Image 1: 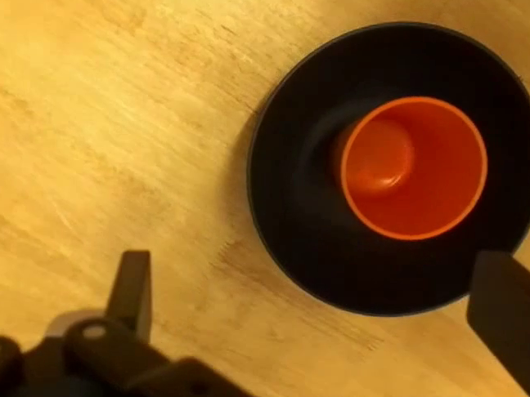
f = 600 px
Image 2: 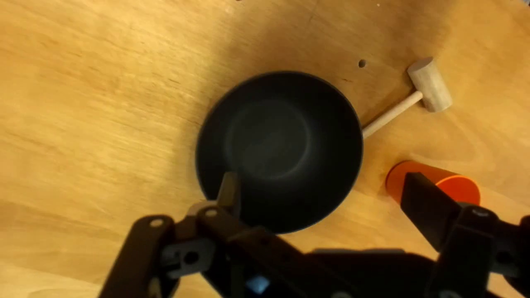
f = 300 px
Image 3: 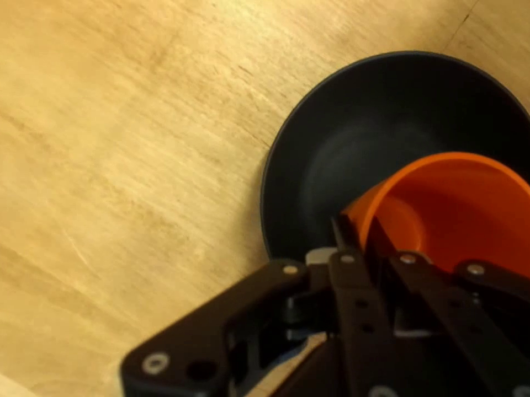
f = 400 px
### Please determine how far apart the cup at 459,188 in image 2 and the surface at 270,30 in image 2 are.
28.0 centimeters

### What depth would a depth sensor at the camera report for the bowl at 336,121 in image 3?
26.4 centimeters

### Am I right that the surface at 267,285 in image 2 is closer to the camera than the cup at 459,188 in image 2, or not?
yes

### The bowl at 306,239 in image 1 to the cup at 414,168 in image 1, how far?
8.5 centimeters

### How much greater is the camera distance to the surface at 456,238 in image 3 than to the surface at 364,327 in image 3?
12.5 centimeters

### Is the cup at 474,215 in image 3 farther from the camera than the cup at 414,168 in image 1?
no

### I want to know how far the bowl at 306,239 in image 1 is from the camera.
40.0 centimeters

